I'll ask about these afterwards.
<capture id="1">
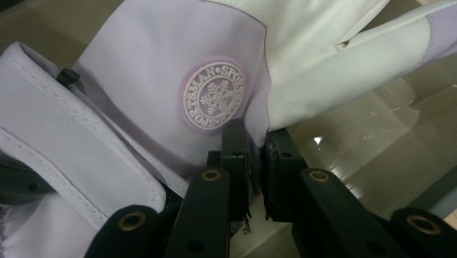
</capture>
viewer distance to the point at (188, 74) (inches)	3.3
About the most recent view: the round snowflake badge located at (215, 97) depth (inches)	3.4
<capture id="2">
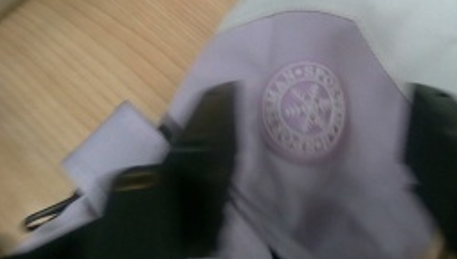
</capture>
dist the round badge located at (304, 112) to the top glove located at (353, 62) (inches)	0.7
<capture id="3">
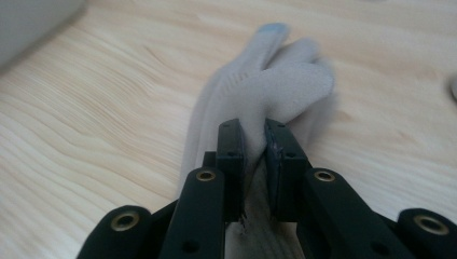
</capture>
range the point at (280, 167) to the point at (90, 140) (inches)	6.0
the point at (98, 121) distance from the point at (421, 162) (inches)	8.6
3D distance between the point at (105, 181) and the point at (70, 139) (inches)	2.0
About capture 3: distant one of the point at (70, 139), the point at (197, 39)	point at (197, 39)
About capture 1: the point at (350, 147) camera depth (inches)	6.5
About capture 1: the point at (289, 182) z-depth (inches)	3.0
